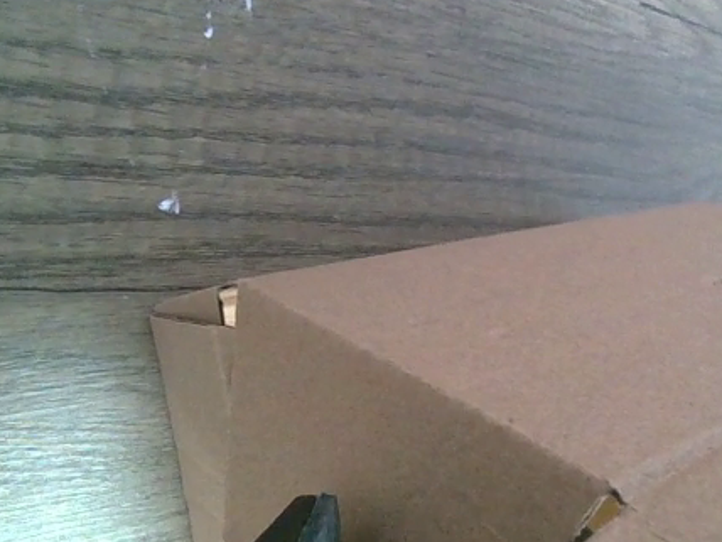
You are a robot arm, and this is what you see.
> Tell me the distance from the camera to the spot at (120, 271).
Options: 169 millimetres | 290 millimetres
169 millimetres
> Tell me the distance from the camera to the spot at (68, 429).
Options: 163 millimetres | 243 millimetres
163 millimetres
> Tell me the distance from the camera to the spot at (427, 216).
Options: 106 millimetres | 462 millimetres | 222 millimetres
222 millimetres
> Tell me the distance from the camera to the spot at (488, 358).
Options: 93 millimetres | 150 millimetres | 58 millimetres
93 millimetres
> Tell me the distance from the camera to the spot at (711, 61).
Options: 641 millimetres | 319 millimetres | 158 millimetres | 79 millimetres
319 millimetres
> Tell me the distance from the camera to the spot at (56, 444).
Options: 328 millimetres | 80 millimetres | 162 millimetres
162 millimetres
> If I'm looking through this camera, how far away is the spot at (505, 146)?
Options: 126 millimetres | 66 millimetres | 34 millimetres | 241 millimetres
241 millimetres
